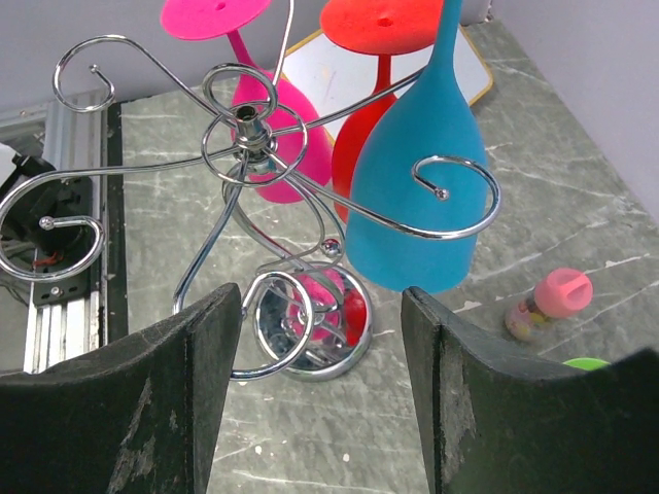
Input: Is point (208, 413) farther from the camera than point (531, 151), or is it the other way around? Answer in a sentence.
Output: Between point (208, 413) and point (531, 151), the one lying at greater depth is point (531, 151).
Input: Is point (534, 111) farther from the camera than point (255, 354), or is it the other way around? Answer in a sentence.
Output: Between point (534, 111) and point (255, 354), the one lying at greater depth is point (534, 111).
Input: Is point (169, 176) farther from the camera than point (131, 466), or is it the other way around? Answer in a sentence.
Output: Between point (169, 176) and point (131, 466), the one lying at greater depth is point (169, 176).
